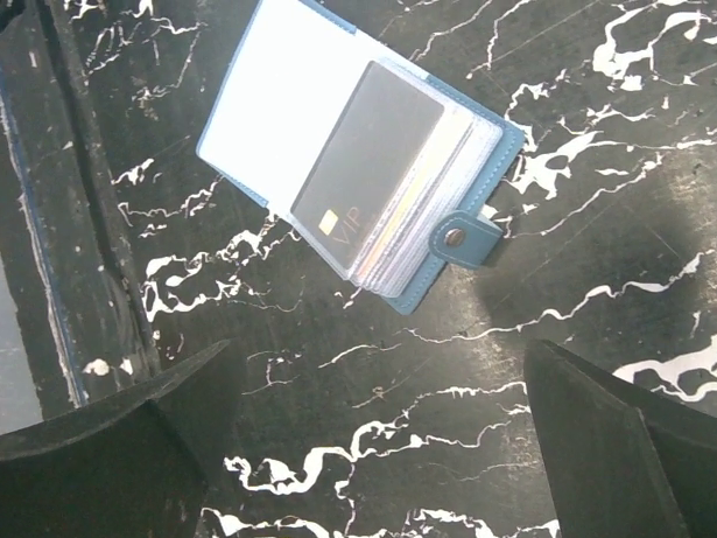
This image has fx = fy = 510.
### How far am I from the card holder near (463, 236), measured at the fingertips? (Unit: cm) Format: JSON
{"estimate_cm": 7.5}

